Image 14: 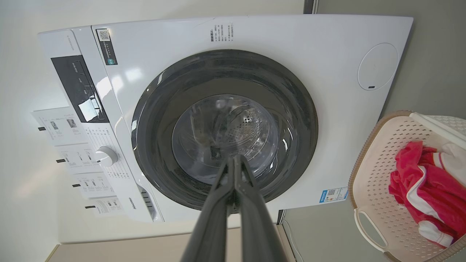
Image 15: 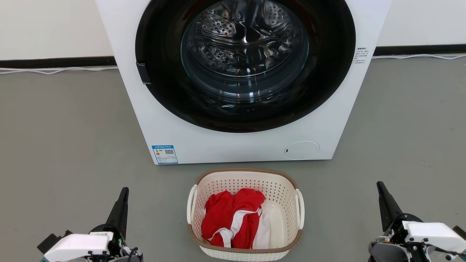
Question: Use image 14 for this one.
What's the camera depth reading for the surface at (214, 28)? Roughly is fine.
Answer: 35 cm

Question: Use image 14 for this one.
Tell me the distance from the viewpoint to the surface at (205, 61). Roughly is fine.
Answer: 36 cm

